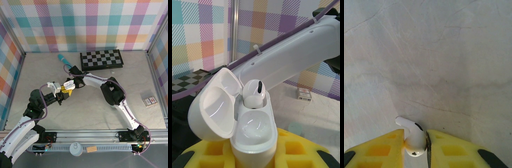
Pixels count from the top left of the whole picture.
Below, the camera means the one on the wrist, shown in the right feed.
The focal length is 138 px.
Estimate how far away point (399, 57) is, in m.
0.096
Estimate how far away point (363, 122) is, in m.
0.154
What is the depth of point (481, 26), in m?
0.060
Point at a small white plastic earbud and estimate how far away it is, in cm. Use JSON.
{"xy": [409, 126], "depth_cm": 9.8}
